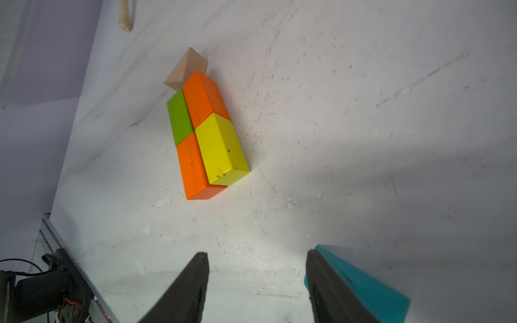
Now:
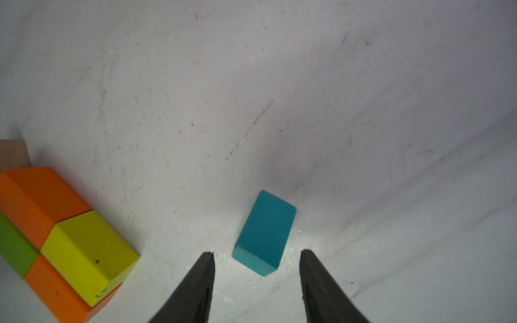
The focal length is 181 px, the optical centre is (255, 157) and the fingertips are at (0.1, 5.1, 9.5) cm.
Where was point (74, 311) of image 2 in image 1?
[197, 182]
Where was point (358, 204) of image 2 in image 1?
out of view
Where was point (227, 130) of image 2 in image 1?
[391, 76]
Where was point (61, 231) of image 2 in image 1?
[215, 118]
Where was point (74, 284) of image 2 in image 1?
[206, 161]
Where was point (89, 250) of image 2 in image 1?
[226, 140]
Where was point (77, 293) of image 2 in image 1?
[205, 169]
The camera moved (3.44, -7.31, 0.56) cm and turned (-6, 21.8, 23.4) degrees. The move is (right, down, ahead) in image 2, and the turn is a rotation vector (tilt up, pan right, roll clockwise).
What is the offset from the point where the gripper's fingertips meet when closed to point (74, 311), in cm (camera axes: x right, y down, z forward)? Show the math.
Match in image 1: (197, 182)
Lens distortion: small
Corrected for the turn = (197, 182) rotated by (6, -21.8, -23.4) degrees = (125, 207)
Disparity in y = 207 - 311 = -104 px
Pixels from centre = 207 - 157 = 50 px
Depth = (focal length · move down - pixels from centre · move ahead) / disparity = (181 · (-7.31) - 50 · 0.56) / (-104) = (-1323.11 - 28) / (-104) = -1351.11 / (-104) = 13.0 cm
Right of the camera ≈ -13.0 cm
Down from the camera ≈ 10.3 cm
From the fingertips = (right, down, depth) - fingertips = (-13.0, 10.3, 13.0) - (0.1, 5.1, 9.5) = (-13.1, 5.2, 3.5) cm
Is that point where the fingertips would close? no
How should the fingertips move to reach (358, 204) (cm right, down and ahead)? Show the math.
Match in image 1: out of view, so can't triangulate
Depth by eye ≈ 12.8 cm
Right of the camera ≈ 7.3 cm
Down from the camera ≈ 3.1 cm
From the fingertips = (right, down, depth) - fingertips = (7.3, 3.1, 12.8) - (0.1, 5.1, 9.5) = (7.2, -2.0, 3.3) cm
Is that point where the fingertips would close? no
